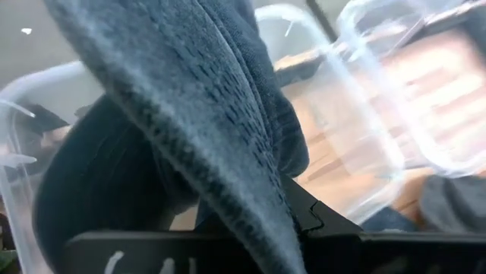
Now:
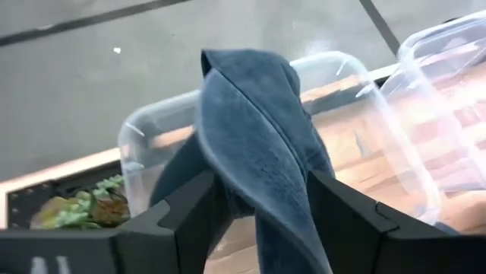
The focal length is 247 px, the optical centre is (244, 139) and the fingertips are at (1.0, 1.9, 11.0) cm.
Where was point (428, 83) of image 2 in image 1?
[374, 58]
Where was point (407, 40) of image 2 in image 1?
[346, 8]
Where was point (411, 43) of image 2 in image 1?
[350, 11]
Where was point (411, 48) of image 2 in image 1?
[352, 18]
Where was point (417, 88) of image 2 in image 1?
[360, 63]
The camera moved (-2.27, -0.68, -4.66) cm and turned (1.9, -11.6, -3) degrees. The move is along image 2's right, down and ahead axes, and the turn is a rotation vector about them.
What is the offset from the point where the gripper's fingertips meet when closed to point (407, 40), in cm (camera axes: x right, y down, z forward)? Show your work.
In image 1: (346, 8)
Lens distortion: small
With the camera's turn undone = (346, 8) rotated by (-1.9, 11.6, 3) degrees = (416, 11)
Disparity in y = 11 − 40 = -29 px
Pixels from centre = 11 − 139 = -128 px
Depth = (focal length × move down − pixels from centre × move ahead) ÷ disparity = (247 × (-0.68) − (-128) × (-4.66)) ÷ (-29) = (-167.96 − 596.48) ÷ (-29) = -764.44 ÷ (-29) = 26.4 cm
Right of the camera ≈ 17.7 cm
Down from the camera ≈ -10.6 cm
Offset = (right, down, depth) − fingertips = (17.7, -10.6, 26.4) − (1.0, 1.9, 11.0) = (16.7, -12.5, 15.4) cm
Between the fingers? no
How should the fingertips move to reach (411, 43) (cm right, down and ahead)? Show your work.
In image 1: (350, 11)
Lens distortion: small
With the camera's turn undone = (350, 11) rotated by (-1.9, 11.6, 3) degrees = (421, 14)
Disparity in y = 14 − 43 = -29 px
Pixels from centre = 14 − 139 = -125 px
Depth = (focal length × move down − pixels from centre × move ahead) ÷ disparity = (247 × (-0.68) − (-125) × (-4.66)) ÷ (-29) = (-167.96 − 582.5) ÷ (-29) = -750.46 ÷ (-29) = 25.9 cm
Right of the camera ≈ 17.7 cm
Down from the camera ≈ -10.2 cm
Offset = (right, down, depth) − fingertips = (17.7, -10.2, 25.9) − (1.0, 1.9, 11.0) = (16.7, -12.1, 14.9) cm
Between the fingers? no
